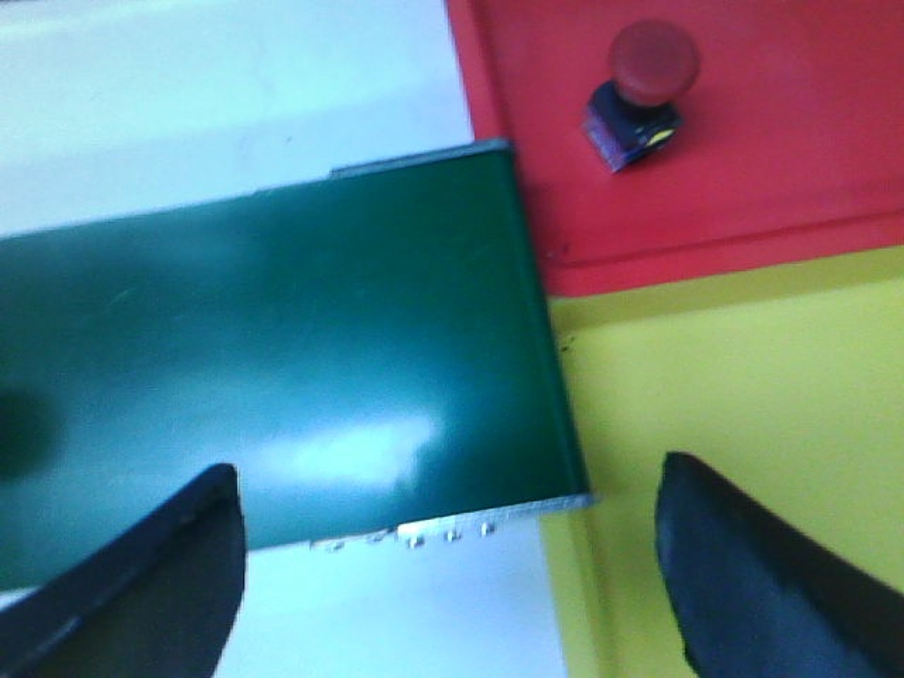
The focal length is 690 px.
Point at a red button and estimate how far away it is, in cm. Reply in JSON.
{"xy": [654, 57], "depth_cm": 29.9}
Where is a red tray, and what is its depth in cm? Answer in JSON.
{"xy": [783, 165], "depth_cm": 36.5}
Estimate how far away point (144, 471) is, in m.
0.271
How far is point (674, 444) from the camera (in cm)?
33.7
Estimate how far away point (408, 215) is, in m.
0.291
